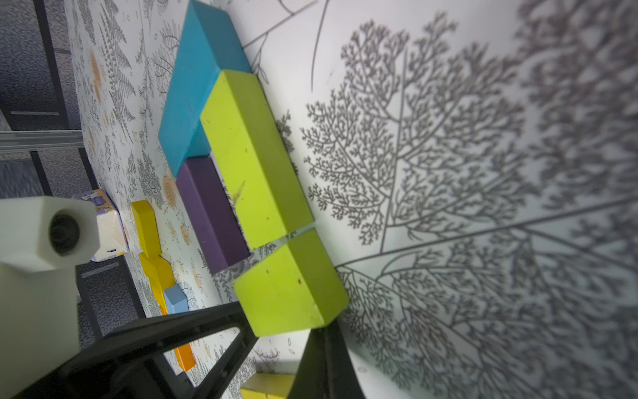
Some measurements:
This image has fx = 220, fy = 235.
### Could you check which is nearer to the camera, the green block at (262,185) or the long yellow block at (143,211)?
green block

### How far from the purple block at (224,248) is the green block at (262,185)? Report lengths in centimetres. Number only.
5.4

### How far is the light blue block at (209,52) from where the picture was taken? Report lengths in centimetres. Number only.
7.5

